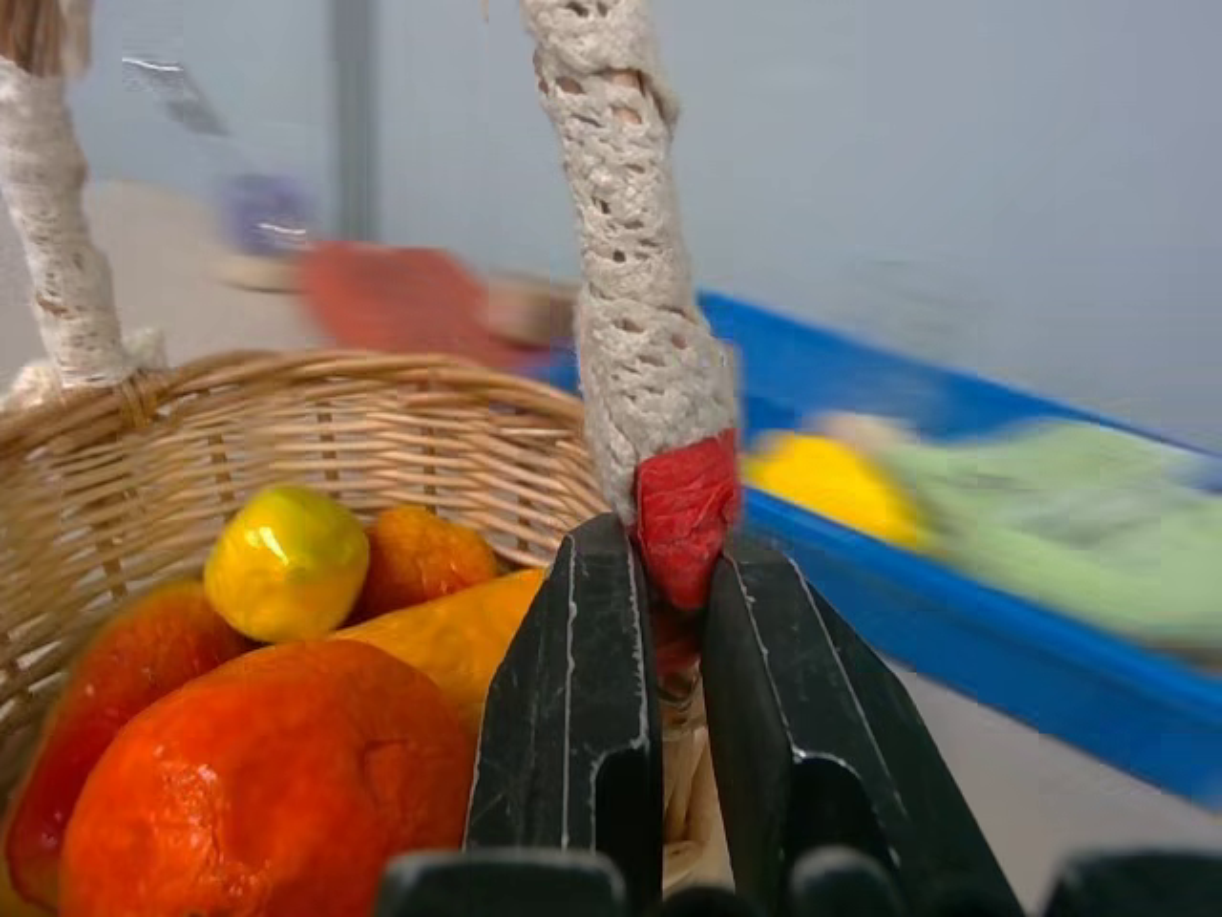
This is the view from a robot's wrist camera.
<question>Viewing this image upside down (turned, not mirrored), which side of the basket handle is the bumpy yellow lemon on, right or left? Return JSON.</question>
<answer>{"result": "left"}</answer>
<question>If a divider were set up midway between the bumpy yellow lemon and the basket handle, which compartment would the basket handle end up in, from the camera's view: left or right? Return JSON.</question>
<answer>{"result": "left"}</answer>
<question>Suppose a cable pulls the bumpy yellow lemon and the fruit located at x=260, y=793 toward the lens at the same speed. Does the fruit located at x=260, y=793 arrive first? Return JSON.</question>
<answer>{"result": "yes"}</answer>
